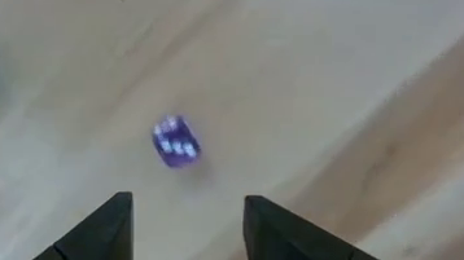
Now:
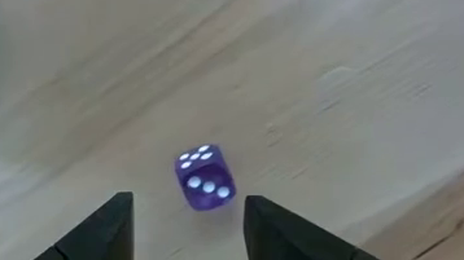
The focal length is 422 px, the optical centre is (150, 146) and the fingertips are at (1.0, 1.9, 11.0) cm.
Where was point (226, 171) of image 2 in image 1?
[189, 134]
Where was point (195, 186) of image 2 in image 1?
[168, 149]
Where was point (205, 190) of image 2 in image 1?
[176, 152]
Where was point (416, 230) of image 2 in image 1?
[357, 159]
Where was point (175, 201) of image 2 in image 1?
[156, 164]
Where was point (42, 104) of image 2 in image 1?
[44, 107]
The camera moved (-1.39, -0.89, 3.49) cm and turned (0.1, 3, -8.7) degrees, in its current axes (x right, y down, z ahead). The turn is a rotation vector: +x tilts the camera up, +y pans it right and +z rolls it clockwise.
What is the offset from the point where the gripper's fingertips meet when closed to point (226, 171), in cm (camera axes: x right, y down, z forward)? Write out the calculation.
In image 1: (189, 134)
Lens distortion: small
Corrected for the turn = (189, 134) rotated by (-0.1, -3, 8.7) degrees = (168, 139)
Shift in x = 168 - 226 = -58 px
Pixels from centre = 168 - 150 = 18 px
Depth = (focal length * move right - pixels from centre * move ahead) / shift = (422 * (-1.39) - 18 * 3.49) / (-58) = (-586.58 - 62.82) / (-58) = -649.4 / (-58) = 11.2 cm
Right of the camera = (x - centre x) * depth / focal length = (226 - 150) * 11.2 / 422 = 2.0 cm
Down from the camera = (y - centre y) * depth / focal length = (171 - 146) * 11.2 / 422 = 0.7 cm
Offset = (right, down, depth) - fingertips = (2.0, 0.7, 11.2) - (1.0, 1.9, 11.0) = (1.0, -1.2, 0.2) cm
Between the fingers? maybe
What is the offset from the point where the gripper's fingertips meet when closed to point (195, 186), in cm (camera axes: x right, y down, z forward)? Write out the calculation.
In image 1: (168, 149)
Lens distortion: small
Corrected for the turn = (168, 149) rotated by (-0.1, -3, 8.7) degrees = (145, 151)
Shift in x = 145 - 195 = -50 px
Pixels from centre = 145 - 150 = -5 px
Depth = (focal length * move right - pixels from centre * move ahead) / shift = (422 * (-1.39) - (-5) * 3.49) / (-50) = (-586.58 - (-17.45)) / (-50) = -569.13 / (-50) = 11.4 cm
Right of the camera = (x - centre x) * depth / focal length = (195 - 150) * 11.4 / 422 = 1.2 cm
Down from the camera = (y - centre y) * depth / focal length = (186 - 146) * 11.4 / 422 = 1.1 cm
Offset = (right, down, depth) - fingertips = (1.2, 1.1, 11.4) - (1.0, 1.9, 11.0) = (0.2, -0.8, 0.4) cm
Between the fingers? maybe
